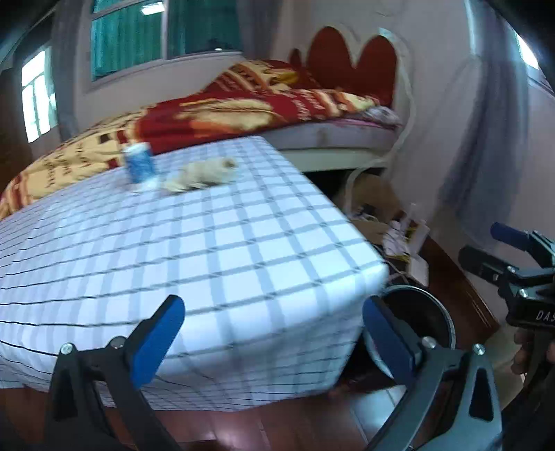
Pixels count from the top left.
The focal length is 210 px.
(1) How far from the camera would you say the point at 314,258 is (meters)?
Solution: 0.218 m
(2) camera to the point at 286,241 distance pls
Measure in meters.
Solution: 0.239 m
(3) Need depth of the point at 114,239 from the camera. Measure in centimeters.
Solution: 24.8 cm
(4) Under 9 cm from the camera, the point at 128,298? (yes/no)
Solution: No
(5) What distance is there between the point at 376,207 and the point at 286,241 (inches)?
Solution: 34.9 in
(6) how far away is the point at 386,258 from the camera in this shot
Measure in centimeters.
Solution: 78.8 cm
